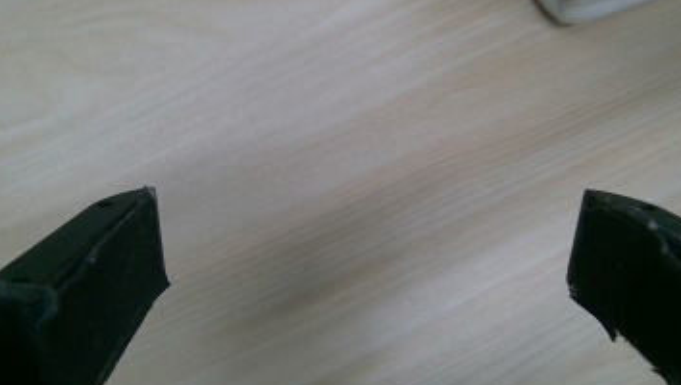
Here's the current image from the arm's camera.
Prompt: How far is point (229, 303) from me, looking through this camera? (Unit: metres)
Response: 0.143 m.

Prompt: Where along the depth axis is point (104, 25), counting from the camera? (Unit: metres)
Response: 0.153 m.

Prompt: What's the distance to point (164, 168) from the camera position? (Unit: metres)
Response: 0.148 m.

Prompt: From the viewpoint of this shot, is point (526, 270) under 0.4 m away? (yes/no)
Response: Yes.

